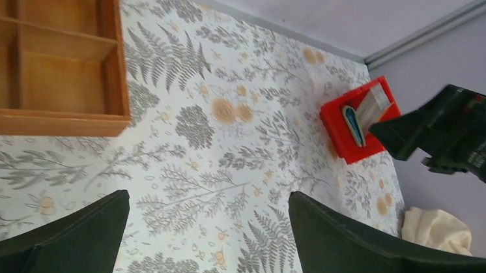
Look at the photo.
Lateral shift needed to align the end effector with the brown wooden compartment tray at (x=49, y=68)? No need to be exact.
0.17 metres left.
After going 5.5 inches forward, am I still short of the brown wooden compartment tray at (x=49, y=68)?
Yep.
